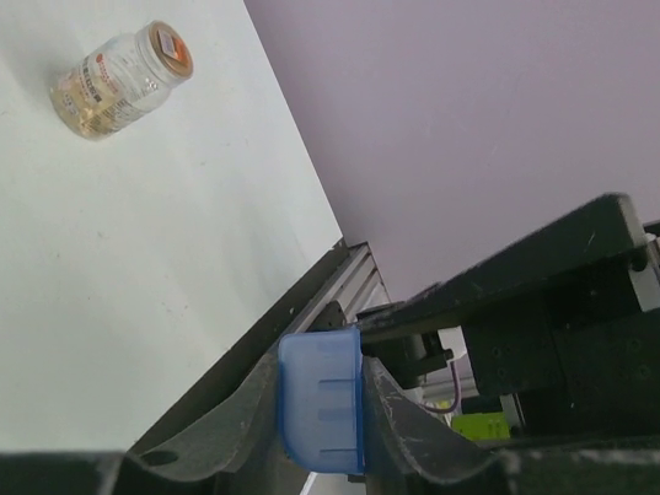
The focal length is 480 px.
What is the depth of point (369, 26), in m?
0.69
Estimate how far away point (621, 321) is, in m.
0.17
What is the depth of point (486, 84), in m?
0.67
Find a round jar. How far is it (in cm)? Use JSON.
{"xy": [130, 74], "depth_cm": 31.5}
